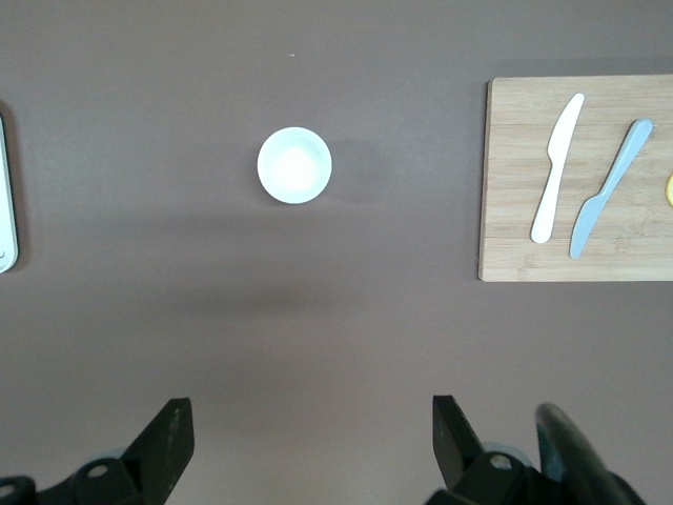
far object the spot at pixel <195, 472> vs the board at pixel <514, 209> = spot at pixel <195, 472>
lens-to-spot at pixel <507, 146> distance (cm) = 47
d(the board at pixel <514, 209>, the spot at pixel <507, 146>) (cm) = 7
